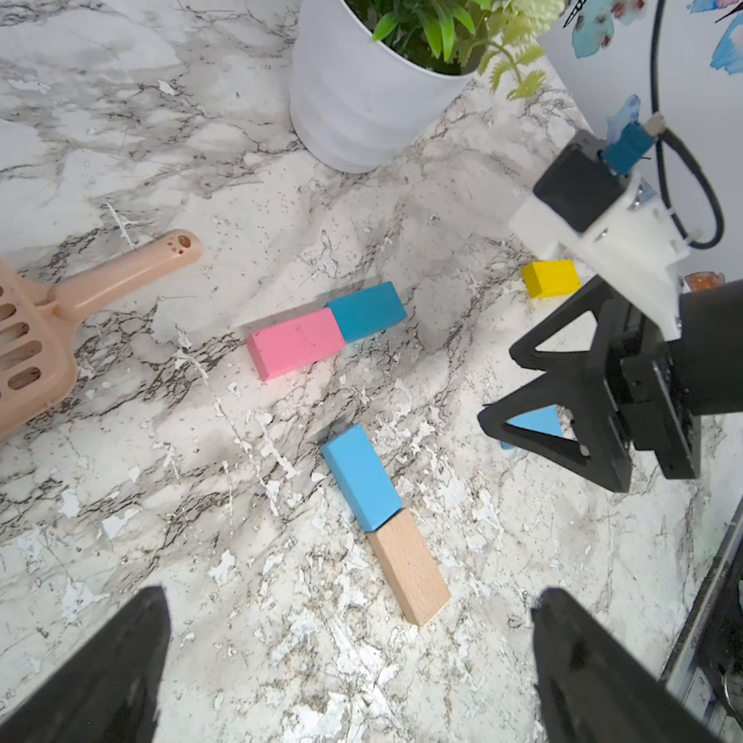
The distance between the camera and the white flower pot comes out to 297 mm.
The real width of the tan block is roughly 32 mm.
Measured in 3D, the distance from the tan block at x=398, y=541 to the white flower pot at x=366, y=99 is 269 mm.
